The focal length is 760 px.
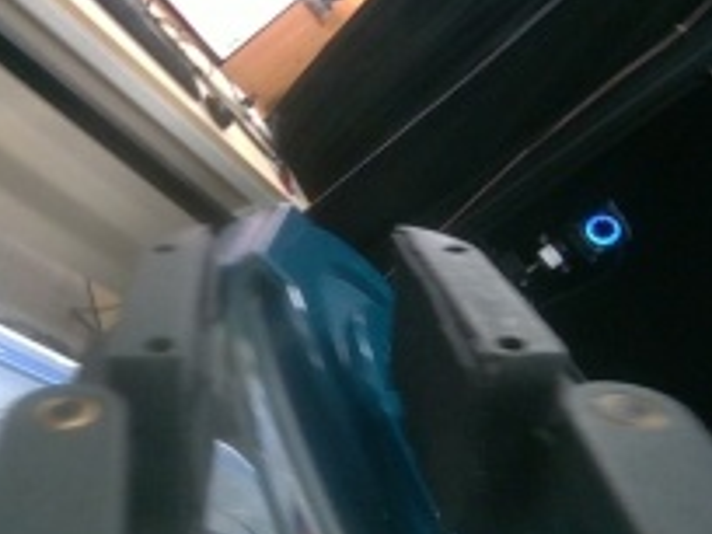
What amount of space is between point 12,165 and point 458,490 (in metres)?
1.565

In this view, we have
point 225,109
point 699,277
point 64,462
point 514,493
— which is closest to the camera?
point 64,462

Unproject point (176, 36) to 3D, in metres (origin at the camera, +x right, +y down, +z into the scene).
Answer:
(-0.407, -0.521, 1.658)

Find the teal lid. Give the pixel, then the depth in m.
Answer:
(329, 403), 0.092 m

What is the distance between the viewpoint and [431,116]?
1344 mm

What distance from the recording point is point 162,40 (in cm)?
157.0

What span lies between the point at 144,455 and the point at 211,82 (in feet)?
5.908

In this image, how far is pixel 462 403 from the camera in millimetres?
81

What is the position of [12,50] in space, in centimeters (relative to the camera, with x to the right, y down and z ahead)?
(-41.5, -26.2, 85.5)

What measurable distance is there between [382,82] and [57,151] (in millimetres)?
814

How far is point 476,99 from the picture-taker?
4.430 feet

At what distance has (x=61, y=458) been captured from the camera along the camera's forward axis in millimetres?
61

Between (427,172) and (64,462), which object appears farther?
(427,172)

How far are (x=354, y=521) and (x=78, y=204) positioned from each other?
5.326 ft

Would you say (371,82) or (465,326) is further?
(371,82)

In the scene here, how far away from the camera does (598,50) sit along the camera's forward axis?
1.365 meters

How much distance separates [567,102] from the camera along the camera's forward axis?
4.568 ft

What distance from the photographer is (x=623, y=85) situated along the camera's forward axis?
139.5 cm
